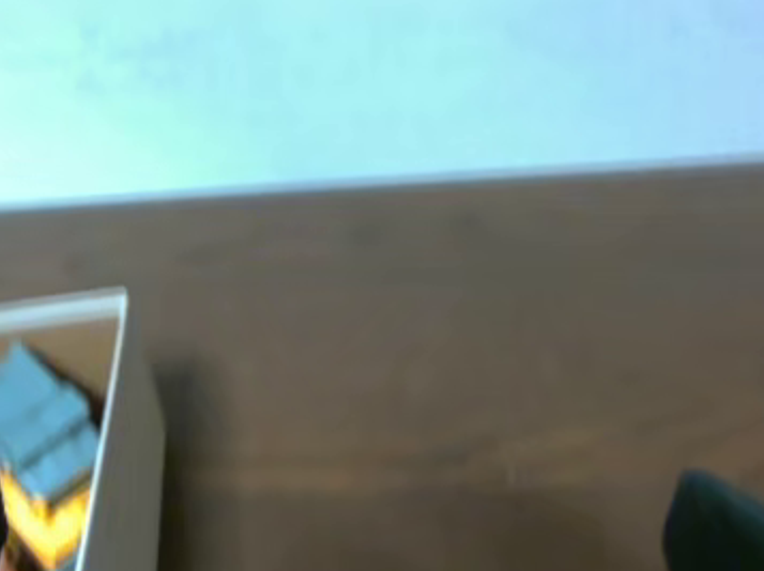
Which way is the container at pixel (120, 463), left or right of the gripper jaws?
Left
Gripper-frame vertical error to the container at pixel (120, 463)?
Down 5.0 in
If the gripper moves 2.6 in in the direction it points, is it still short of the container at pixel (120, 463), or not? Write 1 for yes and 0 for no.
1
